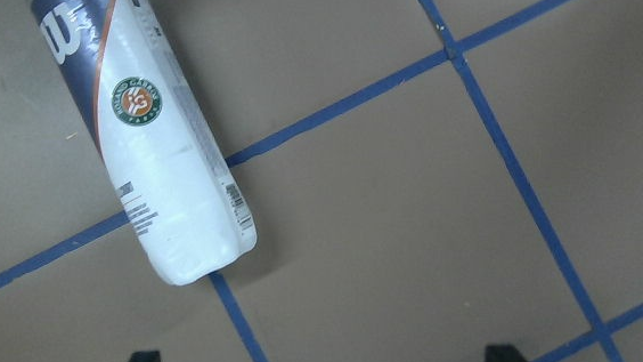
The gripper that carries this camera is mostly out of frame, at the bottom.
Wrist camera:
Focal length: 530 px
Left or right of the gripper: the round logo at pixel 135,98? Left
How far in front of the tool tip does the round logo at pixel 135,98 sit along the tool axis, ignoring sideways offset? About 17.2 cm
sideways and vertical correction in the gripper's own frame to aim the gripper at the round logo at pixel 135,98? Left: 10.2 cm; up: 8.4 cm
